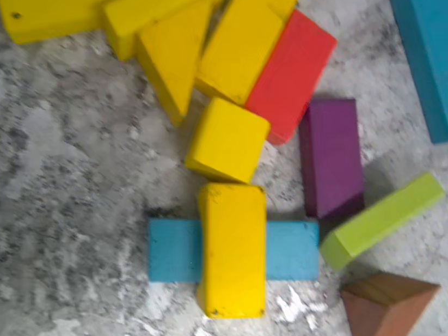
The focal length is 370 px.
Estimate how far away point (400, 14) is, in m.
0.206
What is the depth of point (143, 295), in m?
0.189
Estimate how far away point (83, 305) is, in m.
0.185
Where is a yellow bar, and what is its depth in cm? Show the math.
Position in the image: (233, 214)
Endpoints: (203, 250), (265, 251)
Span in the image = sqrt((265 - 203)^2 + (251 - 250)^2) = 62 px
True span: about 2.9 cm
Depth = focal length * true span / span in the image = 370 * 2.9 / 62 = 17.3 cm
